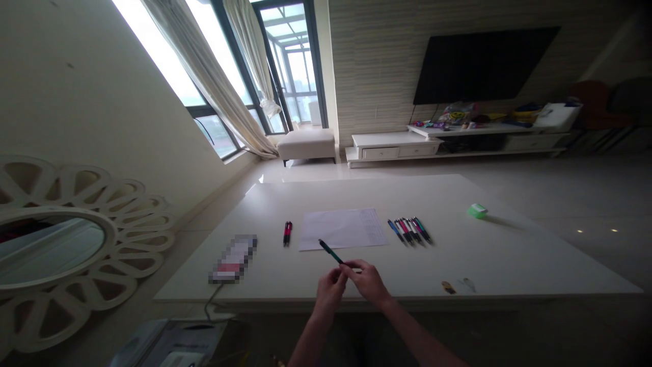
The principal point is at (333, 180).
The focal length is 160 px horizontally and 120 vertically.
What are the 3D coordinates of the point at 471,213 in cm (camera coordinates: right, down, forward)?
(52.3, 16.6, 61.2)

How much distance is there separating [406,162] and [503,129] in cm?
100.6

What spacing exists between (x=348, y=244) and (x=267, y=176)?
7.424ft

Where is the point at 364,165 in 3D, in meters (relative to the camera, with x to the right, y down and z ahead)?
(0.375, -0.244, 2.013)

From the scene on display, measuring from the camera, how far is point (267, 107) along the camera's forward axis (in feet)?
7.706

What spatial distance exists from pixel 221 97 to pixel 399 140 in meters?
1.872

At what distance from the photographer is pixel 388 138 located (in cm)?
188.6

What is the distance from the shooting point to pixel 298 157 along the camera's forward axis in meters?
2.053

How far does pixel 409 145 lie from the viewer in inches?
67.65

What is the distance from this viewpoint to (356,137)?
6.534 ft

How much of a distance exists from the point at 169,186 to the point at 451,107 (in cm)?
283.9

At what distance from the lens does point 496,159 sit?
163.0 centimetres

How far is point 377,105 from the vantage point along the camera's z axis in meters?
1.885

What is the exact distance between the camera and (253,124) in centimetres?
188.5

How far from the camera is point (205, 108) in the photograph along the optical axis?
158.8 cm

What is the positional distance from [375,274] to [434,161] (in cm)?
186.5

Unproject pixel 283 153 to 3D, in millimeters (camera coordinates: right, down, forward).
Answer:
(-624, -433, 1977)

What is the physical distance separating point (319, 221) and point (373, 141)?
57.85 inches
